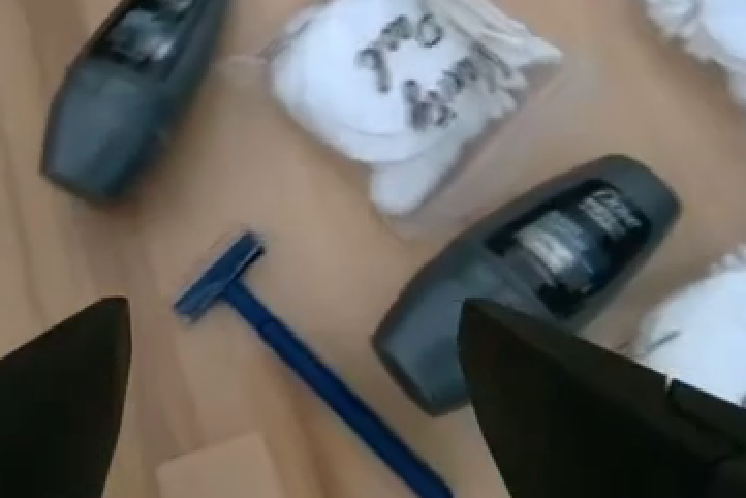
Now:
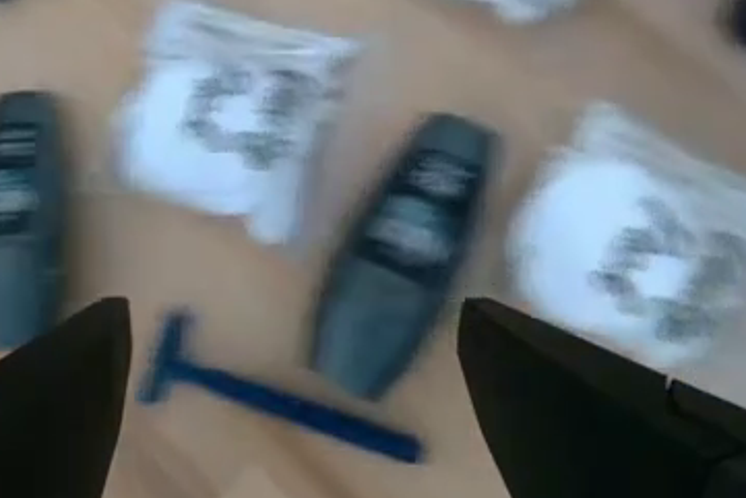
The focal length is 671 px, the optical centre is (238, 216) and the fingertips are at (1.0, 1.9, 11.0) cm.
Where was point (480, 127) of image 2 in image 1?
[668, 189]
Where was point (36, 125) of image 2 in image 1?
out of view
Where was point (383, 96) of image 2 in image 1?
[569, 120]
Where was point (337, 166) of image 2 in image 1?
[490, 168]
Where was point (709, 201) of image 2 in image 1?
out of view
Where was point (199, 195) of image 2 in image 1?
[337, 127]
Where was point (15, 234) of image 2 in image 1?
[140, 74]
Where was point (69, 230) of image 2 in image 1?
[192, 101]
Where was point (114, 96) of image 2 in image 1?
[295, 3]
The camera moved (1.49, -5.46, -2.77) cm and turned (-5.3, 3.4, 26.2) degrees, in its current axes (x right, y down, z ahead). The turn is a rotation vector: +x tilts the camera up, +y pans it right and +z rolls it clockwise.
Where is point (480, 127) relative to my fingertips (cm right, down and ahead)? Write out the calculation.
Same point in image 1: (668, 189)
Lens distortion: small
With the camera's turn undone = (668, 189) rotated by (5.3, -3.4, -26.2) degrees = (555, -46)
Disparity in y = -46 - 127 = -173 px
Pixels from centre = -46 - 216 = -262 px
Depth = (focal length * move down - pixels from centre * move ahead) / disparity = (671 * (-5.46) - (-262) * (-2.77)) / (-173) = (-3663.66 - 725.74) / (-173) = -4389.4 / (-173) = 25.4 cm
Right of the camera = (x - centre x) * depth / focal length = (480 - 238) * 25.4 / 671 = 9.2 cm
Down from the camera = (y - centre y) * depth / focal length = (127 - 216) * 25.4 / 671 = -3.4 cm
From the fingertips = (right, down, depth) - fingertips = (9.2, -3.4, 25.4) - (1.0, 1.9, 11.0) = (8.2, -5.3, 14.4) cm
Would the fingertips close on that exact spot? no
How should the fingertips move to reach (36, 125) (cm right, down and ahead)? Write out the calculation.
Same point in image 1: out of view, so can't triangulate
Depth ~ 27.8 cm
Right of the camera = (x - centre x) * depth / focal length = (36 - 238) * 27.8 / 671 = -8.4 cm
Down from the camera = (y - centre y) * depth / focal length = (125 - 216) * 27.8 / 671 = -3.8 cm
From the fingertips = (right, down, depth) - fingertips = (-8.4, -3.8, 27.8) - (1.0, 1.9, 11.0) = (-9.4, -5.7, 16.8) cm
Would the fingertips close on that exact spot? no
